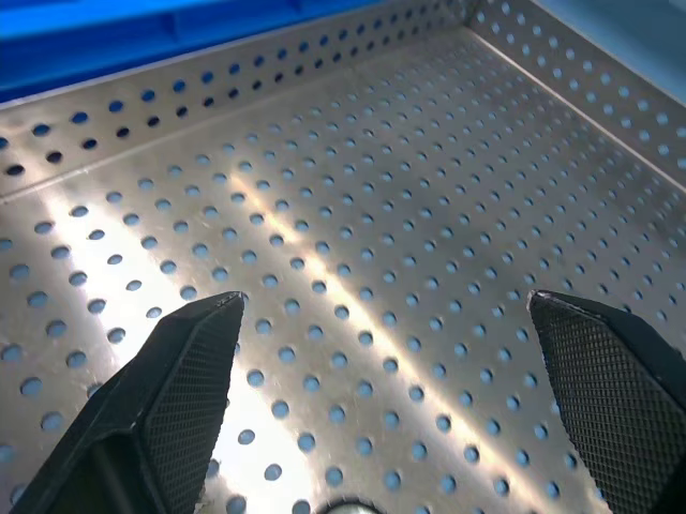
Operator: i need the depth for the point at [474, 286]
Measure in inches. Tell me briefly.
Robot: Measured from the camera, the point at [474, 286] is 9.0 in away.
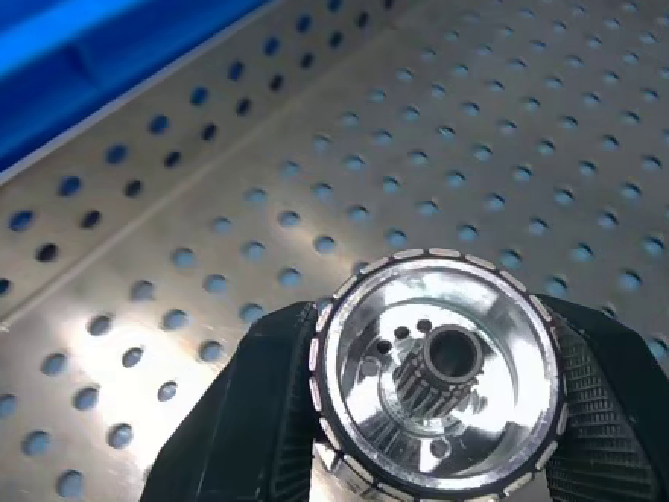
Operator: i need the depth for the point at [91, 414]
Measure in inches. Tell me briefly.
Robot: Measured from the camera, the point at [91, 414] is 6.5 in away.
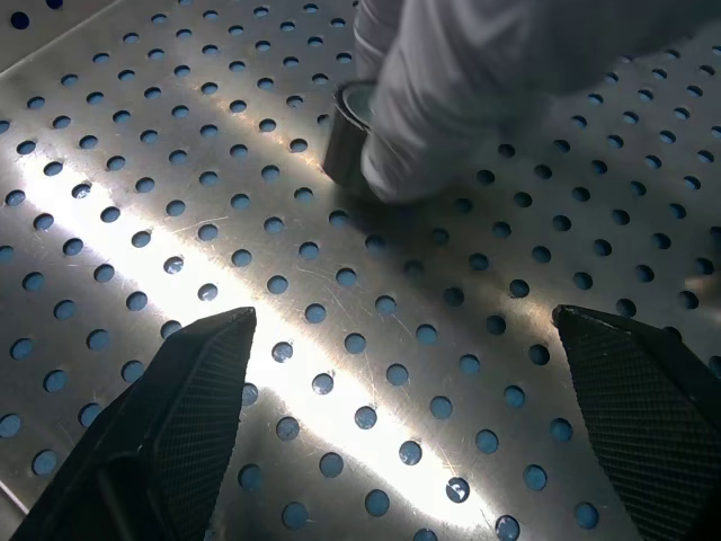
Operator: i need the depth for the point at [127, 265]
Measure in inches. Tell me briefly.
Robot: Measured from the camera, the point at [127, 265] is 5.5 in away.
